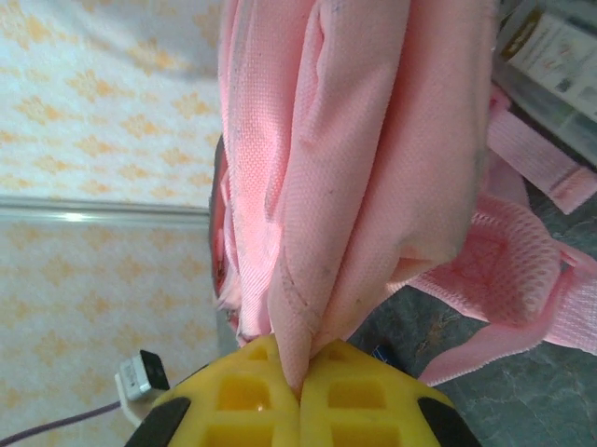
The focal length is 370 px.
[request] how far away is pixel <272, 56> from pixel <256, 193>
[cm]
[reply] Approx. 3.1 centimeters
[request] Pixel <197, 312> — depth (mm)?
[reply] Approx. 782 millimeters
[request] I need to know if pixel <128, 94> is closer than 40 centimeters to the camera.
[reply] Nope
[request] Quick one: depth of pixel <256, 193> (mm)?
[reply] Approx. 88 millimeters
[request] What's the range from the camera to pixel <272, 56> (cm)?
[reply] Approx. 7.6 centimeters
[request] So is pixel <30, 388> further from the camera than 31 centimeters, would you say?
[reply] Yep
